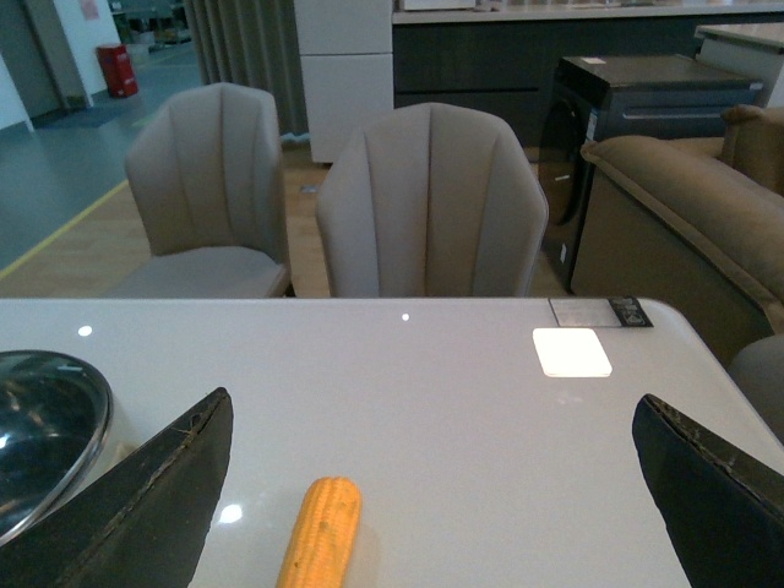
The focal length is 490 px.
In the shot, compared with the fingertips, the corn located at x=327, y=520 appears lower.
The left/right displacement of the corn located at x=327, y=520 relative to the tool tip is 2.4in left.
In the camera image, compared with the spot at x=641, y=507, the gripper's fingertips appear higher.
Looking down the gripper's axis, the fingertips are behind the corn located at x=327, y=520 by 6.8in.
